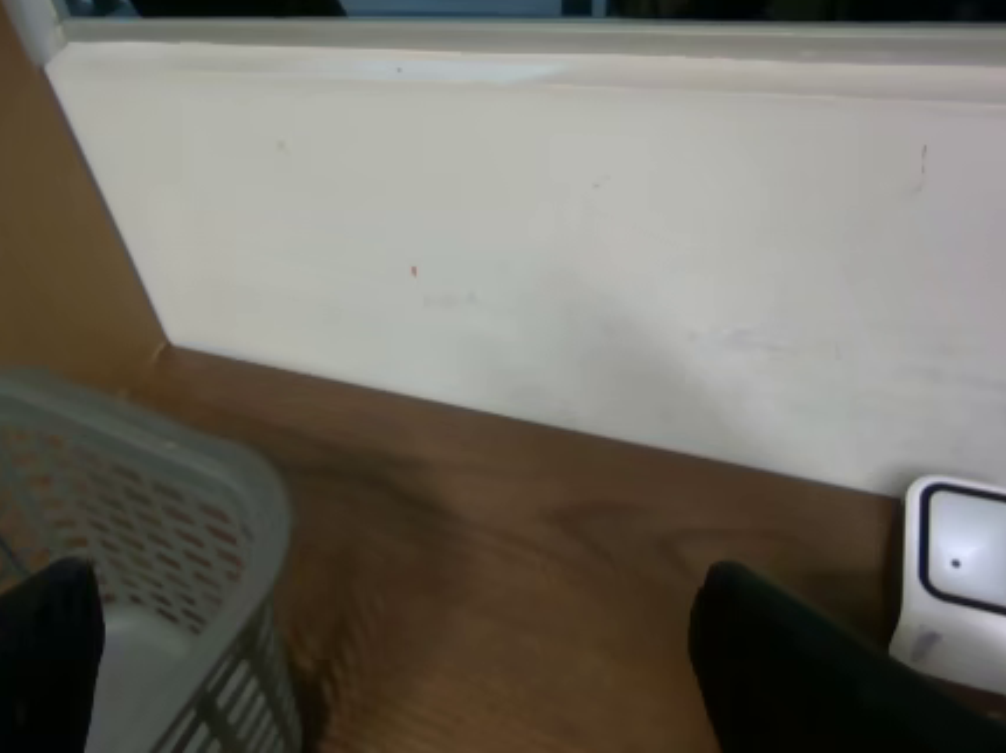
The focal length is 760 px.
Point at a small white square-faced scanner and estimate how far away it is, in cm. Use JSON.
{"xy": [976, 637], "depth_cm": 49.6}
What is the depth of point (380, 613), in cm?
63.5
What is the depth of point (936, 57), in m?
0.44
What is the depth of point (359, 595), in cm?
65.1
